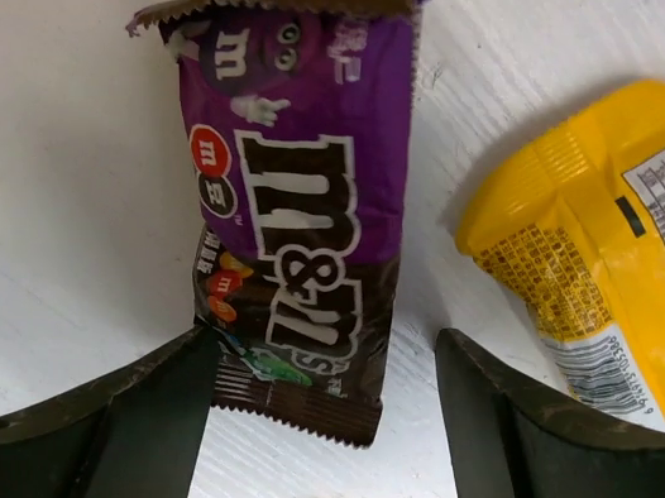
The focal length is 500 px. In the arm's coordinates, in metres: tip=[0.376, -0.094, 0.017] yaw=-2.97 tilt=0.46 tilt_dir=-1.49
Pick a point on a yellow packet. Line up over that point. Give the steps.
Yellow packet: pixel (630, 253)
Spot straight below the gripper: (324, 338)
Gap right in the image: about 0.070 m
Gap up in the image: about 0.037 m
Image right, in the arm's axes = (cos(yaw), sin(yaw)) = (cos(-2.97), sin(-2.97)) = (-0.985, -0.171)
Image up, in the arm's axes = (-sin(yaw), cos(yaw)) = (0.171, -0.985)
Move = gap right * image right + gap up * image up = 0.070 * (-0.985, -0.171) + 0.037 * (0.171, -0.985) = (-0.063, -0.048) m
Target = tip + move = (0.376, -0.094) + (-0.063, -0.048) = (0.313, -0.142) m
Distance to move = sqrt((-0.063)^2 + (-0.048)^2) = 0.079 m
Lined up before the move (within 0.02 m)? 0.079 >= 0.02, so no
